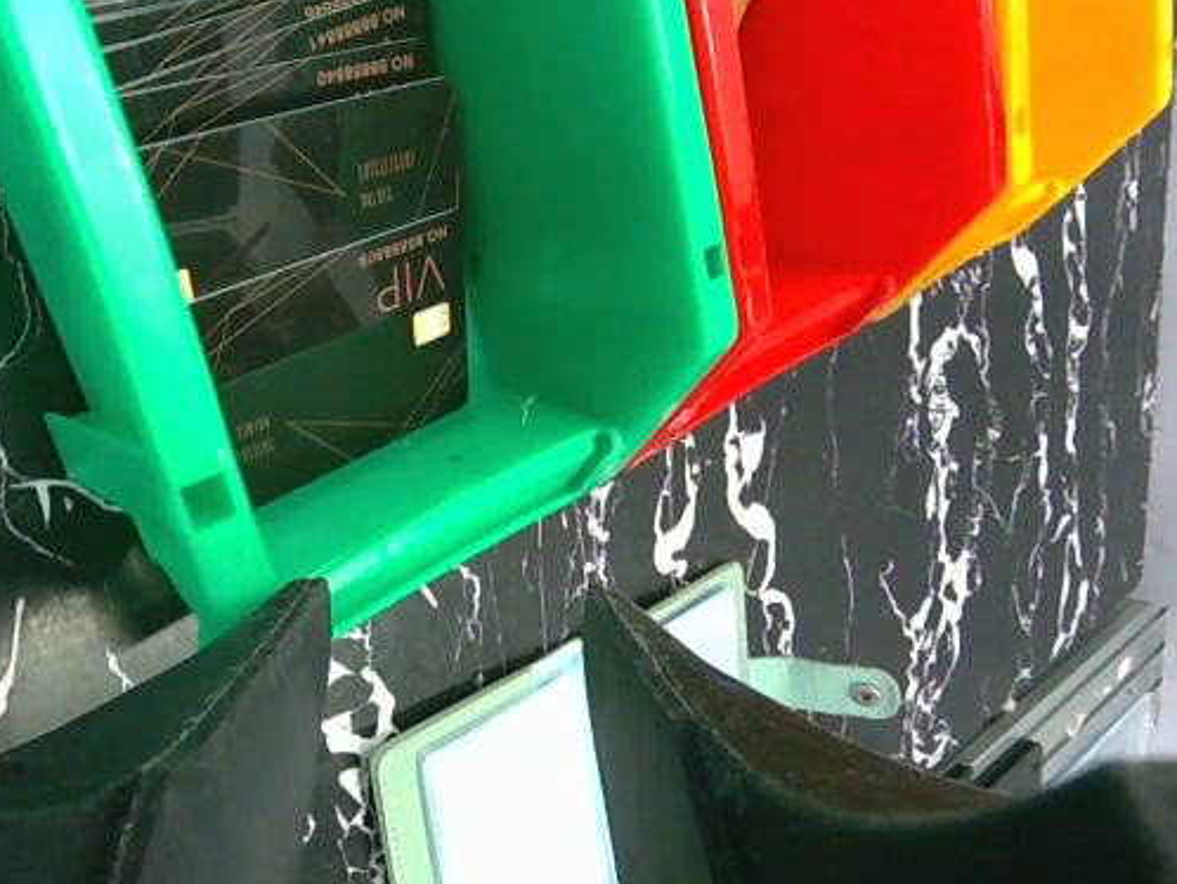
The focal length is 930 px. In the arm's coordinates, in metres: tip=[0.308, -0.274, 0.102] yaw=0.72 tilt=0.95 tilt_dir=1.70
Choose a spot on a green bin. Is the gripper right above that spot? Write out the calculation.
Green bin: pixel (601, 296)
Where the gripper would land: (302, 555)
Offset right in the image ≈ 0.064 m
Offset up in the image ≈ 0.054 m
Image right, in the arm's axes = (cos(yaw), sin(yaw)) = (cos(0.72), sin(0.72)) = (0.752, 0.659)
Image up, in the arm's axes = (-sin(yaw), cos(yaw)) = (-0.659, 0.752)
Move = offset right × image right + offset up × image up = 0.064 × (0.752, 0.659) + 0.054 × (-0.659, 0.752) = (0.013, 0.083) m
New position = tip + move = (0.308, -0.274) + (0.013, 0.083) = (0.321, -0.191) m
Distance to move = √(0.013² + 0.083²) = 0.084 m
Lined up (within 0.02 m)? 0.084 ≥ 0.02, so no
